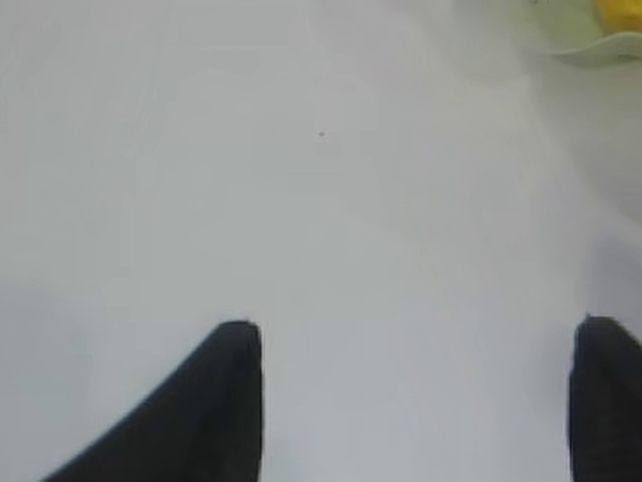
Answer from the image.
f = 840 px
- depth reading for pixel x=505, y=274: 13.6 in
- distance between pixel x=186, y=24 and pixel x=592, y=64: 8.2 in
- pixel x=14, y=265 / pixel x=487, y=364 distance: 8.4 in
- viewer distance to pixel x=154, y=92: 16.7 in
